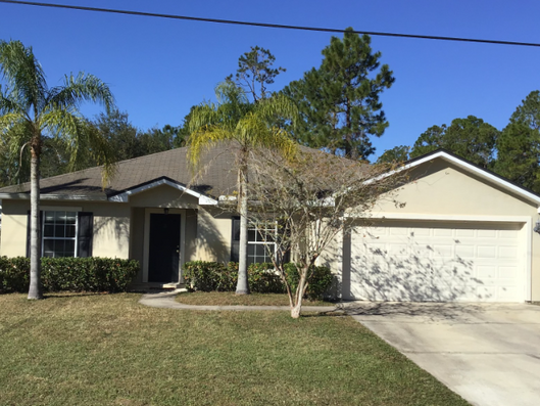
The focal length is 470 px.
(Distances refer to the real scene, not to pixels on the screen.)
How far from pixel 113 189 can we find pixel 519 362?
10.4 m

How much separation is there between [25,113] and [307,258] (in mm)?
7246

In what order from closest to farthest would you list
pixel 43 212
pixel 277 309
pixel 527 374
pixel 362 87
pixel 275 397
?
1. pixel 275 397
2. pixel 527 374
3. pixel 277 309
4. pixel 43 212
5. pixel 362 87

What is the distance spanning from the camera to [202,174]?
1366 cm

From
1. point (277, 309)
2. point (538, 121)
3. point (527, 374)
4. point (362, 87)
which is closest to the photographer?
point (527, 374)

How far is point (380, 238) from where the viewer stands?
39.9ft

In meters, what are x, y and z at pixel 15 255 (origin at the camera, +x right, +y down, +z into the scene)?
(-7.04, 1.44, 12.72)

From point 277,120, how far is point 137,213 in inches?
205

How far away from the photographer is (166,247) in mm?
13470

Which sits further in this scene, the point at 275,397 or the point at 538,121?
the point at 538,121

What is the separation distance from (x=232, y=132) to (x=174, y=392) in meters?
6.64

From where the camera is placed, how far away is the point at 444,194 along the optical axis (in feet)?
40.2

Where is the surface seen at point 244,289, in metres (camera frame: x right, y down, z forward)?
(-0.63, 2.14, 11.40)

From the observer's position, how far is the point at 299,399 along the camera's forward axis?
209 inches

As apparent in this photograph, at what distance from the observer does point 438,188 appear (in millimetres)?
12254

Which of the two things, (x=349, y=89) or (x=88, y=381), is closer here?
(x=88, y=381)

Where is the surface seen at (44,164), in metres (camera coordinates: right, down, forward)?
(-14.44, -2.48, 29.56)

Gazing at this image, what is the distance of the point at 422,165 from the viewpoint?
1223cm

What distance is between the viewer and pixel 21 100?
34.7 ft

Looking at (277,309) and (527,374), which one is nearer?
(527,374)

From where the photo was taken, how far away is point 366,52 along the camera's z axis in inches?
1024

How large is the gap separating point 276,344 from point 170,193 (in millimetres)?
6484

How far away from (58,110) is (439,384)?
9209mm
